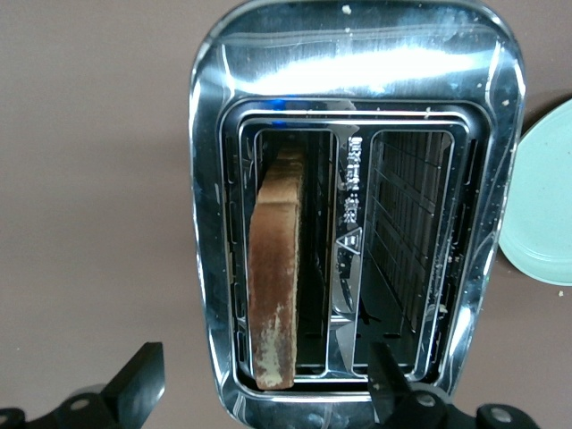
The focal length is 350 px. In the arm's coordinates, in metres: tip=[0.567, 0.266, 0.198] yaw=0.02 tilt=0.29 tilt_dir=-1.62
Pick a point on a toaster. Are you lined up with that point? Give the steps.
Toaster: at (398, 94)
Spot straight below the gripper: (267, 349)
Gap right in the picture ≈ 0.058 m
Gap up in the picture ≈ 0.112 m
Picture right, in the arm's axes = (cos(yaw), sin(yaw)) = (cos(0.02), sin(0.02)) = (1.000, 0.020)
Picture up, in the arm's axes = (-sin(yaw), cos(yaw)) = (-0.020, 1.000)
Move = gap right × picture right + gap up × picture up = 0.058 × (1.000, 0.020) + 0.112 × (-0.020, 1.000) = (0.056, 0.113) m
Target = tip + move = (0.567, 0.266) + (0.056, 0.113) = (0.623, 0.379) m
Distance to move = √(0.056² + 0.113²) = 0.126 m
Lined up (within 0.02 m)? 0.126 ≥ 0.02, so no
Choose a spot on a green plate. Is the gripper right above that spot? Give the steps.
Green plate: at (537, 223)
Spot straight below the gripper: (267, 349)
Gap right in the picture ≈ 0.265 m
Gap up in the picture ≈ -0.024 m (measured parallel to the ground, though from here the point appears above the landing spot)
Picture right, in the arm's axes = (cos(yaw), sin(yaw)) = (cos(0.02), sin(0.02)) = (1.000, 0.020)
Picture up, in the arm's axes = (-sin(yaw), cos(yaw)) = (-0.020, 1.000)
Move = gap right × picture right + gap up × picture up = 0.265 × (1.000, 0.020) + (-0.024) × (-0.020, 1.000) = (0.265, -0.019) m
Target = tip + move = (0.567, 0.266) + (0.265, -0.019) = (0.832, 0.247) m
Distance to move = √(0.265² + (-0.019)²) = 0.266 m
Lined up (within 0.02 m)? 0.266 ≥ 0.02, so no
